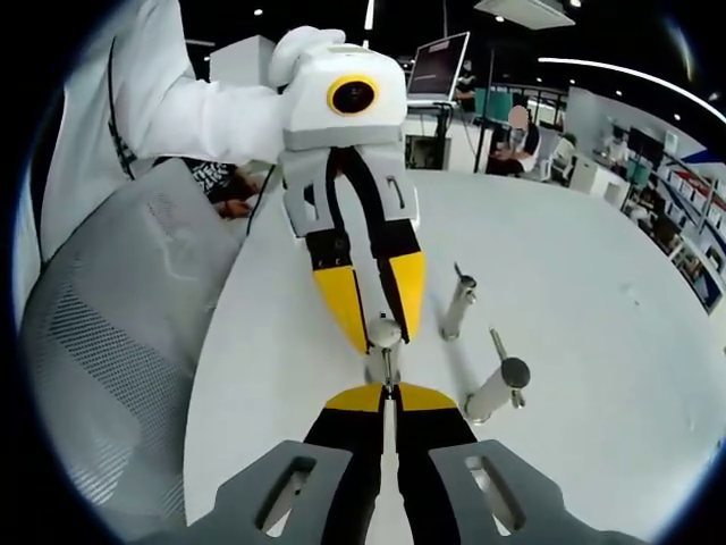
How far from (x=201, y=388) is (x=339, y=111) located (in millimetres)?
230

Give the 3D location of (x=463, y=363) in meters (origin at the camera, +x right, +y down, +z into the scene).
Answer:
(0.070, 0.070, 0.180)

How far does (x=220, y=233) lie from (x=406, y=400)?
309 mm

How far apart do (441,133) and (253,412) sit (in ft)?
3.020

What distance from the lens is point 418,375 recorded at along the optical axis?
17.4 centimetres

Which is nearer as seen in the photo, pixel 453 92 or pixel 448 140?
pixel 453 92

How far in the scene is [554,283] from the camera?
0.823ft

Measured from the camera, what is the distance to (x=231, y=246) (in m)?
0.288

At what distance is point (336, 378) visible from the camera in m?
0.170

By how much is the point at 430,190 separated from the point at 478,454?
1.505 ft

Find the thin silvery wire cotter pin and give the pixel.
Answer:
[386, 366]

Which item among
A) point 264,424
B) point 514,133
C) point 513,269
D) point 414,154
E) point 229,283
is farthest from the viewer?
point 414,154

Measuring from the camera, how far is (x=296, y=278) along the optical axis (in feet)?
0.829

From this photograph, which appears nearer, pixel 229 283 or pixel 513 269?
pixel 229 283

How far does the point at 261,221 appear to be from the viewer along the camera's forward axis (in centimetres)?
35.2

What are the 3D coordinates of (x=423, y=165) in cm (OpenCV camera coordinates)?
(49.9, -123.0, 239.1)

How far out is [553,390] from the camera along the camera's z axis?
0.496ft

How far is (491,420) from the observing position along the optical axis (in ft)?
0.464
